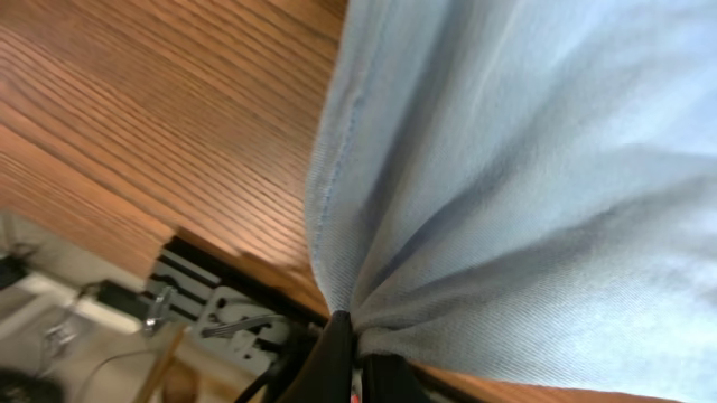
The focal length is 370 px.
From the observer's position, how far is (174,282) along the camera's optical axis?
0.933ft

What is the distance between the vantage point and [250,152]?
260 mm

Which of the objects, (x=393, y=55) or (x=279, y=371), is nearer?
(x=393, y=55)

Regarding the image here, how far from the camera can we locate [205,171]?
10.56 inches

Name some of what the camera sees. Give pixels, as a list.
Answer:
- cloth [504, 168]

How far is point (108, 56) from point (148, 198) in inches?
4.04

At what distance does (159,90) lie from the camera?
0.248 metres

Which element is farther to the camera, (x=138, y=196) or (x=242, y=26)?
(x=138, y=196)

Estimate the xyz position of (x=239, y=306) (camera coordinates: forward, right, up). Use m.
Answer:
(0.283, -0.094, -0.081)

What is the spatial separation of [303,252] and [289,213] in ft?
0.112

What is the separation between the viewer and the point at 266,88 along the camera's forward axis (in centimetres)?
24.3

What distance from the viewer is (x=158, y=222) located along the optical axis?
28.7 centimetres

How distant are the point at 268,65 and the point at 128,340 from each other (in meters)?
1.564

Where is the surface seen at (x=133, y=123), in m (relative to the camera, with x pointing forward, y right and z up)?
(0.258, -0.161, 0.056)

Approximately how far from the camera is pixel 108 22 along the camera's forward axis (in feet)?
0.768

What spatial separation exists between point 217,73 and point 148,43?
0.048 meters

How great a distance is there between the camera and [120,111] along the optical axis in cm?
25.5
